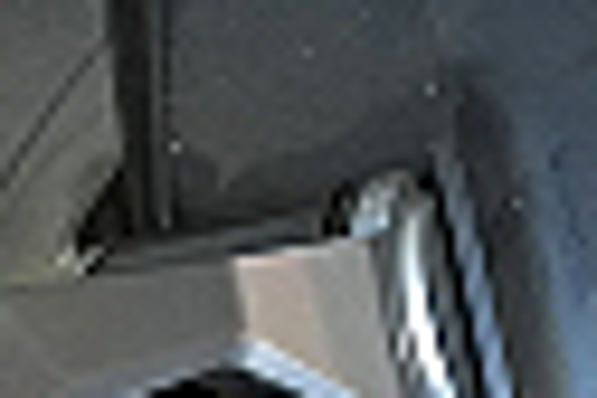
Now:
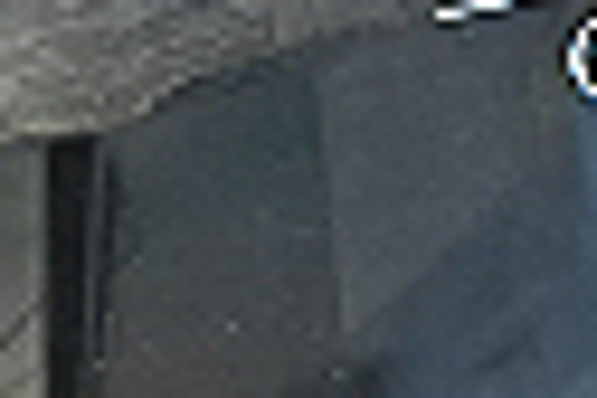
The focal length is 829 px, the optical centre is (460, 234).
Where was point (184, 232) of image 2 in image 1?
out of view
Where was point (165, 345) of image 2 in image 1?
[239, 77]
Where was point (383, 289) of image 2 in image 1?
out of view
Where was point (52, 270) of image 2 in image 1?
[112, 3]
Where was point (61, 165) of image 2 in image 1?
out of view
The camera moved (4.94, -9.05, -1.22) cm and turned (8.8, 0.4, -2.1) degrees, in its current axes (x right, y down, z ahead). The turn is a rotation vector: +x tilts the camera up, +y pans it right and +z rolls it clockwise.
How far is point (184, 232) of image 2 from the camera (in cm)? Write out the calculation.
Same point in image 1: out of view, so can't triangulate
Depth ≈ 53.2 cm
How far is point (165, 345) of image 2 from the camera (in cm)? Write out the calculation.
Same point in image 1: (239, 77)
Lens distortion: small
Corrected for the turn = (239, 77) rotated by (-8.8, -0.4, 2.1) degrees = (240, 198)
Shift in y = 198 − 345 = -147 px
Pixels from centre = 198 − 234 = -36 px
Depth = (focal length × move down − pixels from centre × move ahead) / shift = (829 × (-9.05) − (-36) × (-1.22)) / (-147) = (-7502.45 − 43.92) / (-147) = -7546.37 / (-147) = 51.3 cm
